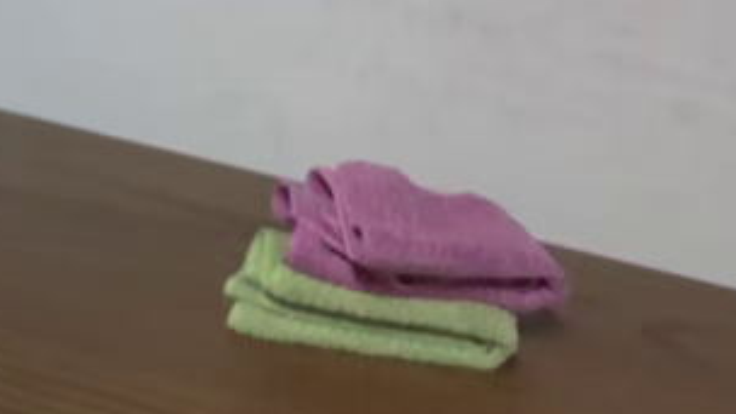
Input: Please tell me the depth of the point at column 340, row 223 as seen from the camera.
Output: Approx. 44 centimeters
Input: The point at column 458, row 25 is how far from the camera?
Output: Approx. 63 centimeters
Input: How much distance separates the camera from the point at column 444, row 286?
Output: Approx. 45 centimeters
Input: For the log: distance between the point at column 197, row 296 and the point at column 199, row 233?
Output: Approx. 9 centimeters
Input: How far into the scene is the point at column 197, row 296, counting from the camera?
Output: Approx. 49 centimeters
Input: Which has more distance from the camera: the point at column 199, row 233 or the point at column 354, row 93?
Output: The point at column 354, row 93
